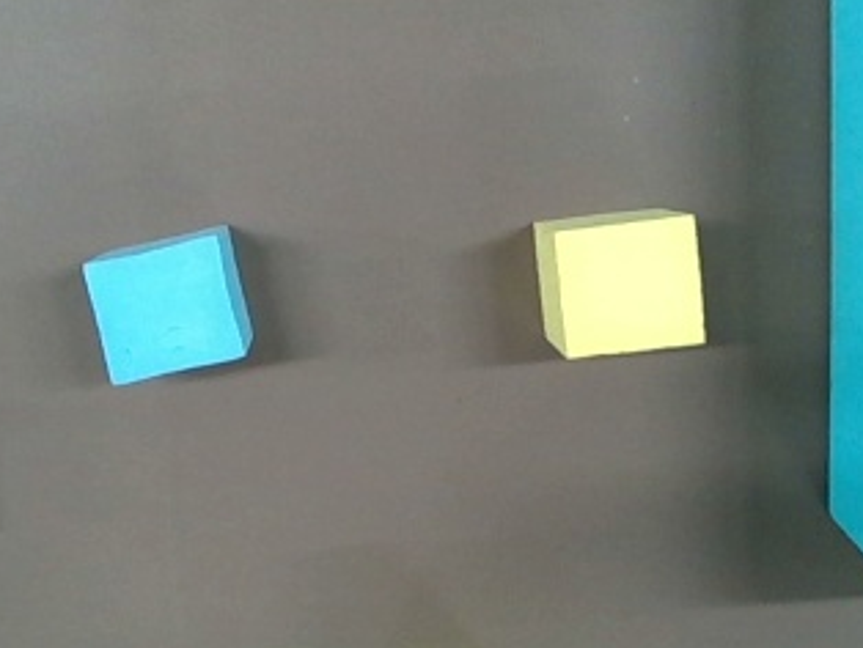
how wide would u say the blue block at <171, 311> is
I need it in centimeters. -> 6.6 cm.
